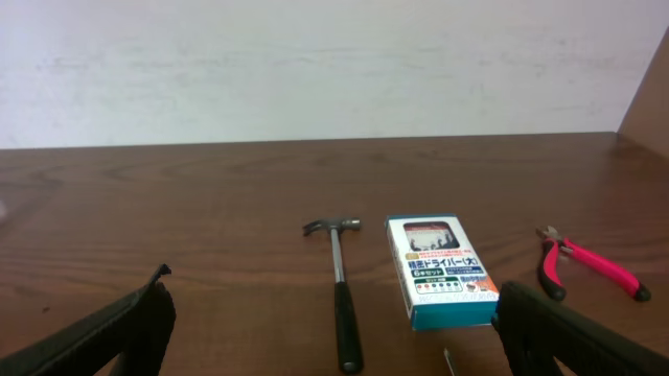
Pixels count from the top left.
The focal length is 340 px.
Taking depth into account, the box at pixel <450, 290> and the hammer at pixel <349, 349> are 9.8 cm apart.
Relative to the camera, the hammer at pixel <349, 349> sits at a depth of 25.4 cm.
